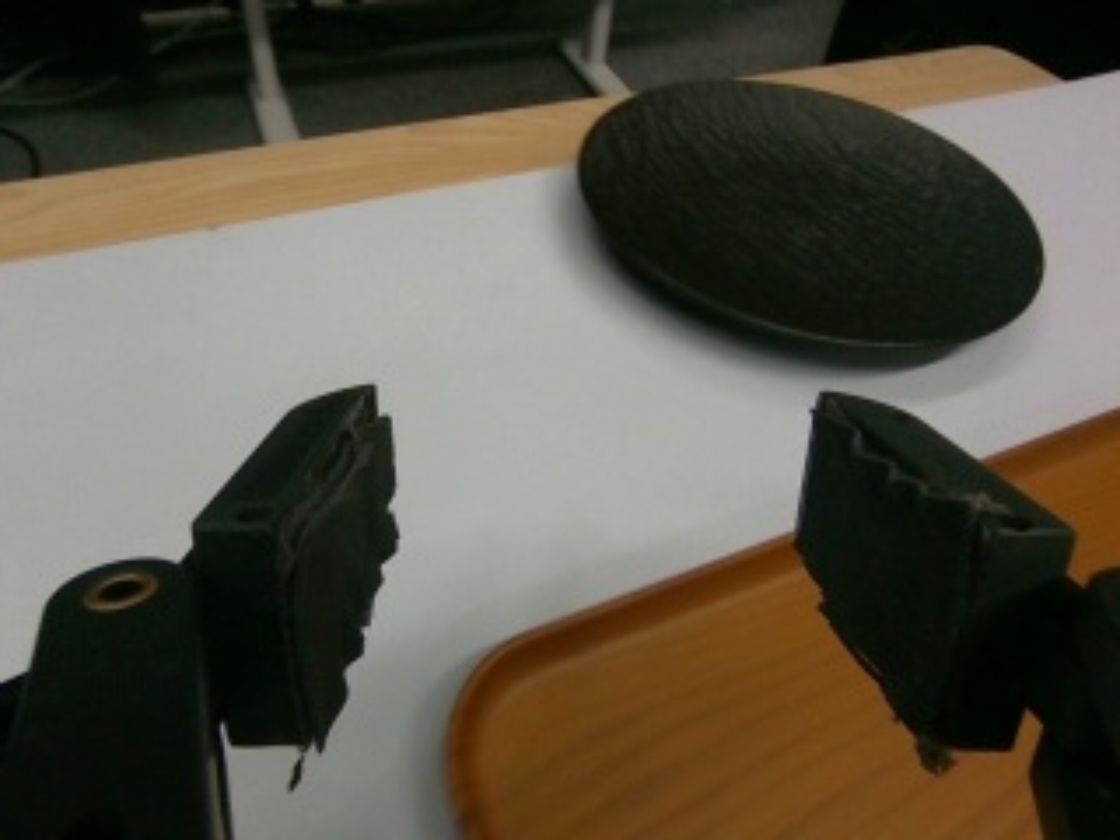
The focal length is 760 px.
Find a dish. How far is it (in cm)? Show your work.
Position in the image: (813, 208)
Edges: (579, 170), (1042, 262)
Apparent size = √((1042 − 579)² + (262 − 170)²) = 472 px
Physical size ≈ 20.5 cm
Depth = focal length × physical size / apparent size = 760 × 20.5 / 472 = 33.0 cm
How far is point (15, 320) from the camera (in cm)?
28.6
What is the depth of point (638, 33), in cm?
197.2
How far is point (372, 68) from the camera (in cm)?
175.7
